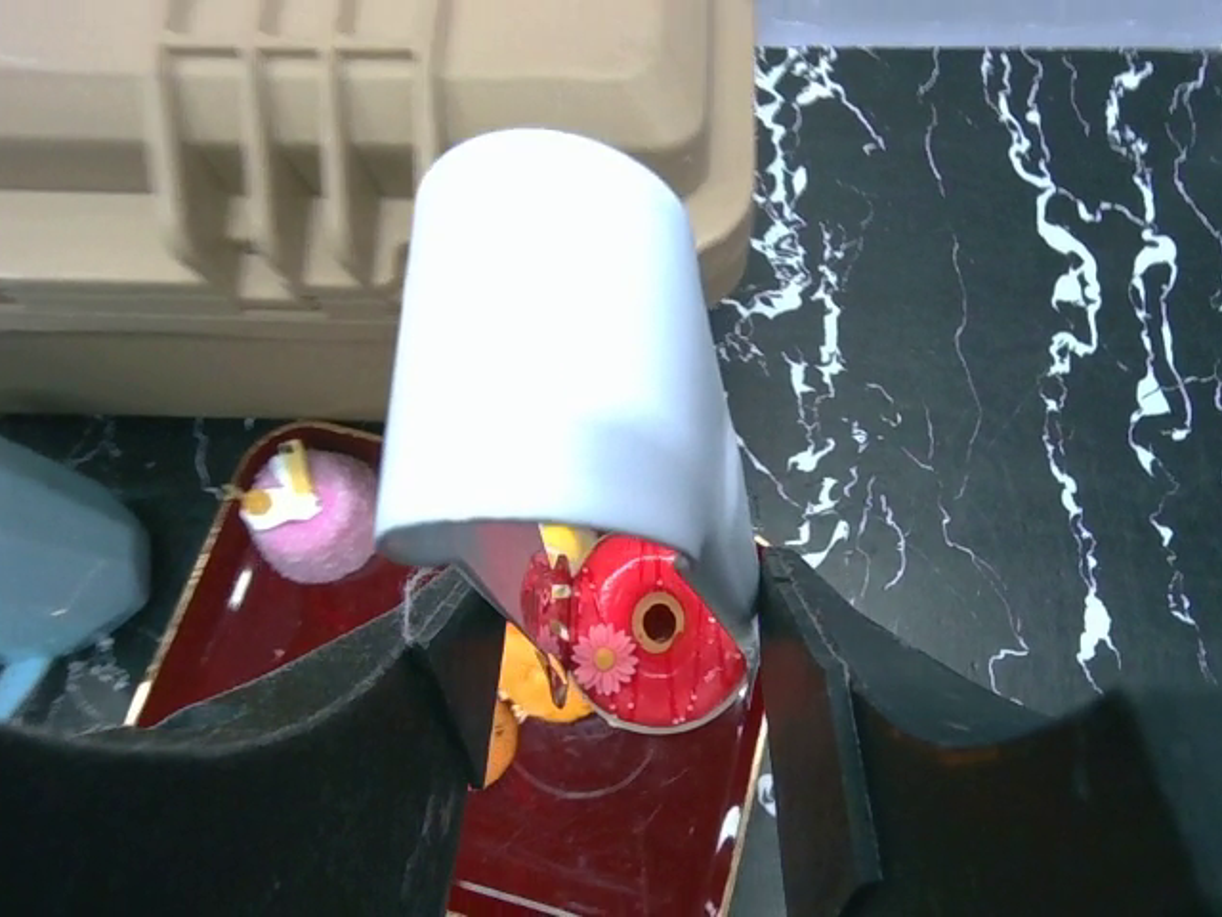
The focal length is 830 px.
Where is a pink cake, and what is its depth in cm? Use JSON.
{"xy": [317, 549], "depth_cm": 33.2}
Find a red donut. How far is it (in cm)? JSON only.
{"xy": [653, 660], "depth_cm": 25.3}
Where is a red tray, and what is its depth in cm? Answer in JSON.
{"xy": [604, 831], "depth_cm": 31.9}
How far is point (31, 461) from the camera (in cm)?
28.6
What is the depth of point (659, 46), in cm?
16.7
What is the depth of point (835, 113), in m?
0.420
